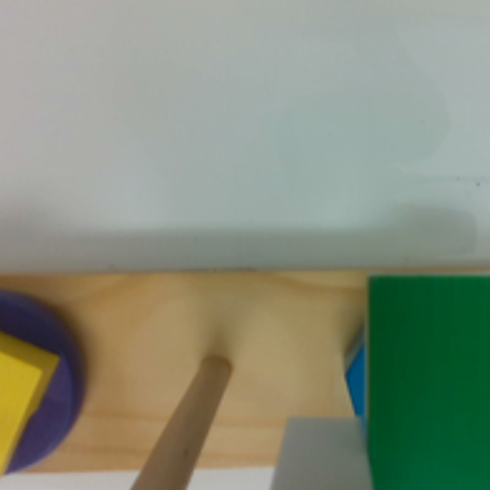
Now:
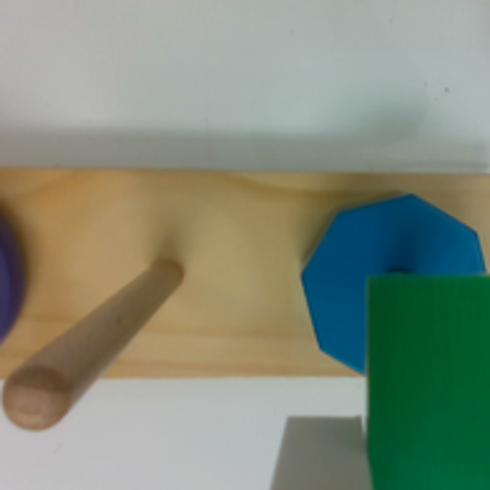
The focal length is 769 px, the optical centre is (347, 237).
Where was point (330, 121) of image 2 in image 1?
[367, 218]
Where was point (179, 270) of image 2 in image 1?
[228, 366]
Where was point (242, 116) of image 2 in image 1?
[284, 216]
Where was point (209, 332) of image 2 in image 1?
[258, 424]
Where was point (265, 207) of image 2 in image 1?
[308, 304]
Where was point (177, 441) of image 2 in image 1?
out of view
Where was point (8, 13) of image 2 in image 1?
[65, 128]
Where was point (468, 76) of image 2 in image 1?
out of view
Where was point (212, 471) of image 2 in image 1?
out of view
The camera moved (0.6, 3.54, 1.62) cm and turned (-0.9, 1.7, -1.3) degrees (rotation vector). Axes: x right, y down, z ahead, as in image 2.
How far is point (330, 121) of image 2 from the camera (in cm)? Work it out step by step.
In image 1: (367, 218)
Lens distortion: small
Corrected for the turn = (367, 218) rotated by (0.9, -1.7, 1.3) degrees = (345, 206)
Disparity in y = 206 - 121 = 85 px
Pixels from centre = 206 - 237 = -31 px
Depth = (focal length * move down - pixels from centre * move ahead) / disparity = (769 * 3.54 - (-31) * 1.62) / 85 = (2722.26 - (-50.22)) / 85 = 2772.48 / 85 = 32.6 cm
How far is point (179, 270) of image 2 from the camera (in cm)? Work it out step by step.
In image 1: (228, 366)
Lens distortion: small
Corrected for the turn = (228, 366) rotated by (0.9, -1.7, 1.3) degrees = (202, 351)
Disparity in y = 351 - 270 = 81 px
Pixels from centre = 351 - 237 = 114 px
Depth = (focal length * move down - pixels from centre * move ahead) / disparity = (769 * 3.54 - 114 * 1.62) / 81 = (2722.26 - 184.68) / 81 = 2537.58 / 81 = 31.3 cm
